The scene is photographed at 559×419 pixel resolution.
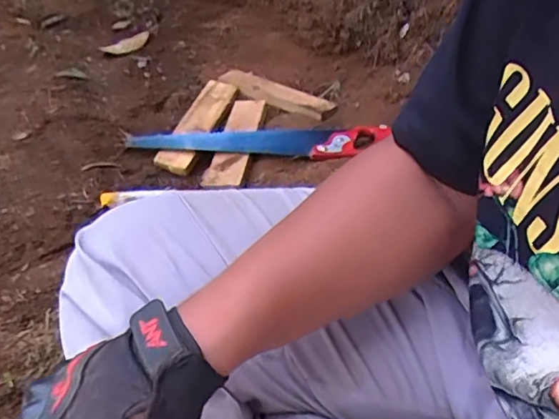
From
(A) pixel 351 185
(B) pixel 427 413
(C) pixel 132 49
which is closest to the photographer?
(A) pixel 351 185

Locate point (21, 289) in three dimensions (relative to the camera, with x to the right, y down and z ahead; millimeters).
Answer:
(-331, 103, 710)

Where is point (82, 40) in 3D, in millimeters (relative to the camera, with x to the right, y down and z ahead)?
(-455, -391, 1276)

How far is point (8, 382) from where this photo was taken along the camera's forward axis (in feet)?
1.921

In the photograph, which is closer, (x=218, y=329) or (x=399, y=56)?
(x=218, y=329)

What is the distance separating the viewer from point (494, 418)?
1.343 feet

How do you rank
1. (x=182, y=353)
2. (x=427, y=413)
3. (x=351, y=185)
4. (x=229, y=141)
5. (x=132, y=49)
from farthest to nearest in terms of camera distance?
(x=132, y=49)
(x=229, y=141)
(x=427, y=413)
(x=351, y=185)
(x=182, y=353)

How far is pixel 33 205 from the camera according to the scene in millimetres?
842

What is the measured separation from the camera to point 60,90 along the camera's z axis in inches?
44.30

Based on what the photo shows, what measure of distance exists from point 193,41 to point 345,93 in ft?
1.296

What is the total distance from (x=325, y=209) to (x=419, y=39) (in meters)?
0.760

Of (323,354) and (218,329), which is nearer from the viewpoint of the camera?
(218,329)

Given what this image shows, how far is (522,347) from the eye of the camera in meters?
0.328

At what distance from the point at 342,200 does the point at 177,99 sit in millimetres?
778

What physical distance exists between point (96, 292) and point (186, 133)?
1.890ft

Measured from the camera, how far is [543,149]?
275 mm

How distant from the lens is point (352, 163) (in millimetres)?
416

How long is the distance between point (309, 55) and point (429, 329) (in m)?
0.814

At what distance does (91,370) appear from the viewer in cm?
31.6

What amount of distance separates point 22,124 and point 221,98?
377mm

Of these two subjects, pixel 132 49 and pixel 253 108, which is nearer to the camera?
pixel 253 108

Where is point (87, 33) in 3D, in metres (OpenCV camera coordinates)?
(-0.453, -0.415, 1.306)

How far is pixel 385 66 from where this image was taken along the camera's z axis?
1.057 metres
